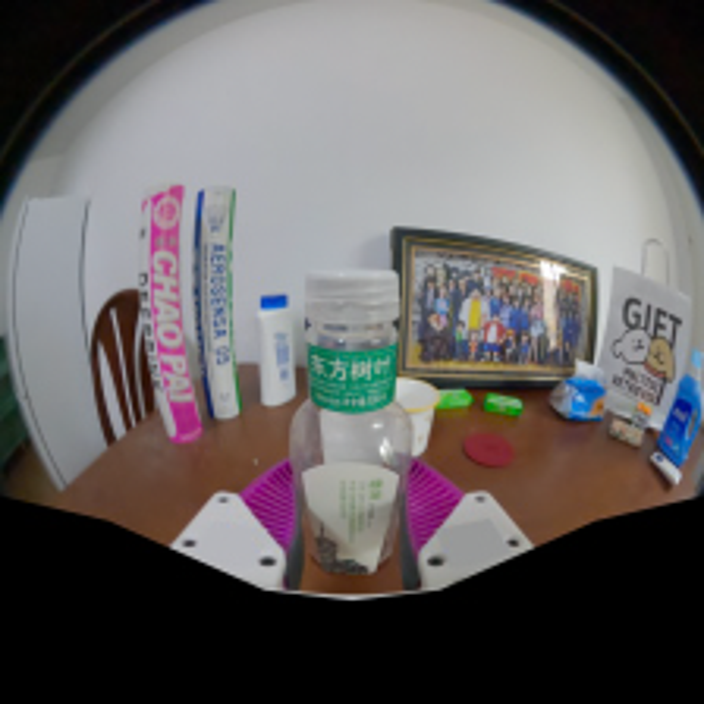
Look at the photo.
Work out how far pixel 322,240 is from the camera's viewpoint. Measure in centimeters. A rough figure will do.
61
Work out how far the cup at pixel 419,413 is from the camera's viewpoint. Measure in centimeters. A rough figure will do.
33
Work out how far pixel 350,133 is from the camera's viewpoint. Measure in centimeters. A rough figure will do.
52
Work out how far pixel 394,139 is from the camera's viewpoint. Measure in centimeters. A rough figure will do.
52
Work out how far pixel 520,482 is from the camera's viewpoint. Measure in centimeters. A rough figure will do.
29
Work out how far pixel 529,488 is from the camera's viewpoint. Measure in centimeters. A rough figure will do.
28
